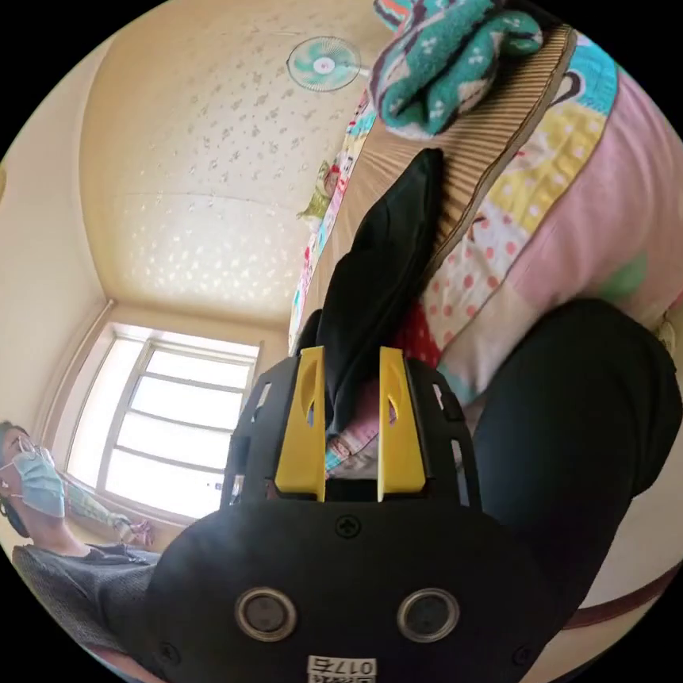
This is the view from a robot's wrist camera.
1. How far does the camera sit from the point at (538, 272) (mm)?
about 124 mm
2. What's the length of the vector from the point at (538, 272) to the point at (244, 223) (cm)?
about 230.7 cm
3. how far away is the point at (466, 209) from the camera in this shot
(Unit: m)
about 0.185 m
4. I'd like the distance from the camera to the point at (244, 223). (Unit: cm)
about 185.8 cm
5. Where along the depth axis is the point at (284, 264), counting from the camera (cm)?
about 225.9 cm
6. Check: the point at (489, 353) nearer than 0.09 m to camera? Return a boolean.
false
